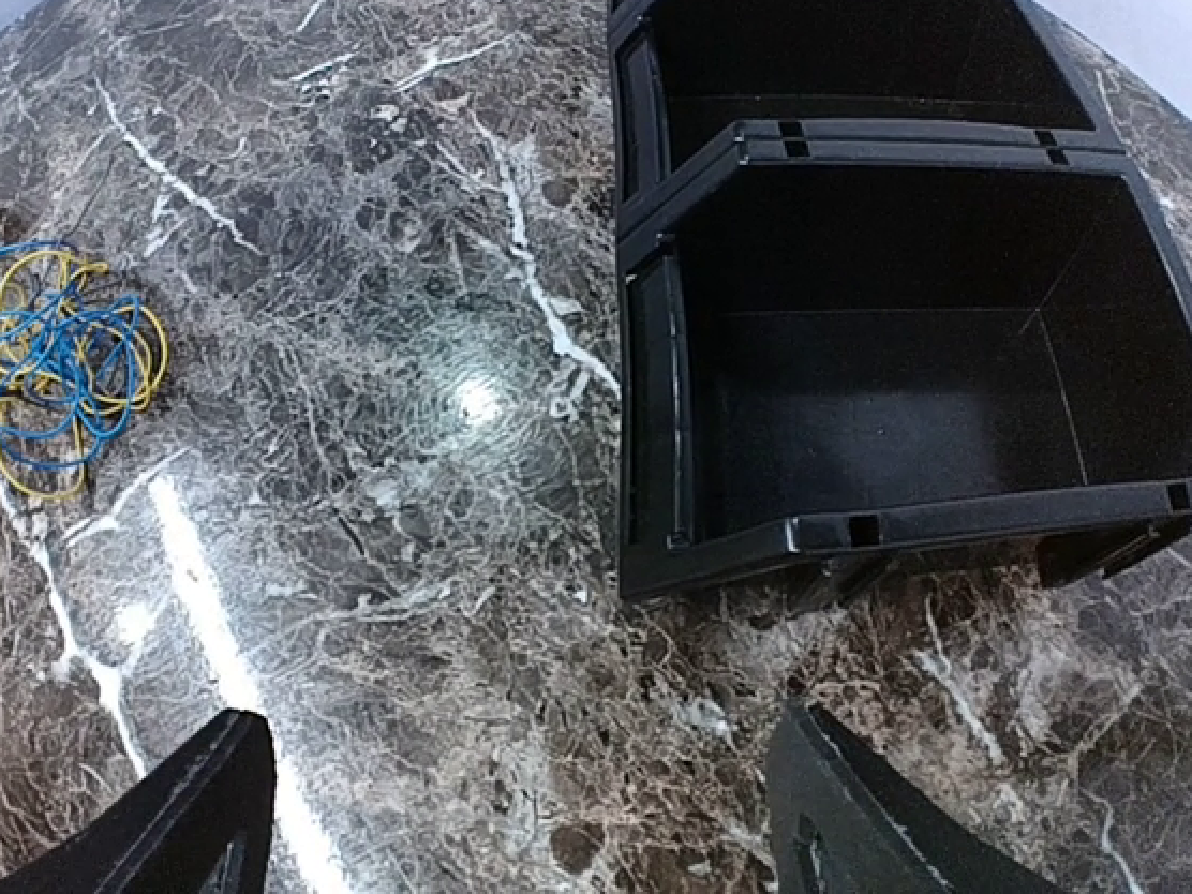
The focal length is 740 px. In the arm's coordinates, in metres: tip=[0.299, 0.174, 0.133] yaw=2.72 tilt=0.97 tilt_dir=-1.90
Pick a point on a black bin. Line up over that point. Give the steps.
Black bin: at (897, 346)
Spot straight below the gripper: (577, 758)
Gap right in the image ≈ 0.122 m
Gap up in the image ≈ 0.130 m
Image right, in the arm's axes = (cos(yaw), sin(yaw)) = (cos(2.72), sin(2.72)) = (-0.912, 0.409)
Image up, in the arm's axes = (-sin(yaw), cos(yaw)) = (-0.409, -0.912)
Move = gap right × image right + gap up × image up = 0.122 × (-0.912, 0.409) + 0.130 × (-0.409, -0.912) = (-0.164, -0.069) m
New position = tip + move = (0.299, 0.174) + (-0.164, -0.069) = (0.135, 0.105) m
Length of the move = √((-0.164)² + (-0.069)²) = 0.178 m
Lined up already (within 0.02 m)? 0.178 ≥ 0.02, so no
